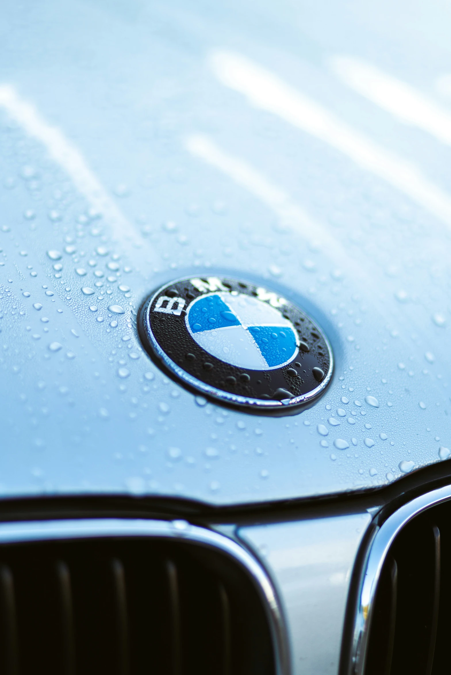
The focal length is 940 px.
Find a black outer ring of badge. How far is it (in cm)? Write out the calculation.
Position in the image: (240, 389)
Opposite edges: (138, 321), (326, 385)
Span in pixels = sqrt((326 - 138)^2 + (385 - 321)^2) = 199 px
True span: about 7.8 cm
Depth = focal length * true span / span in pixels = 940 * 7.8 / 199 = 36.8 cm
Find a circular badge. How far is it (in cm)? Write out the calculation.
Position in the image: (237, 343)
Opposite edges: (141, 308), (330, 376)
Span in pixels = sqrt((330 - 141)^2 + (376 - 308)^2) = 201 px
True span: about 8.1 cm
Depth = focal length * true span / span in pixels = 940 * 8.1 / 201 = 37.9 cm
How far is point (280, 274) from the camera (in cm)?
41.4
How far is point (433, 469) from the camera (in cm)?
36.8
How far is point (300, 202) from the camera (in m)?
0.452
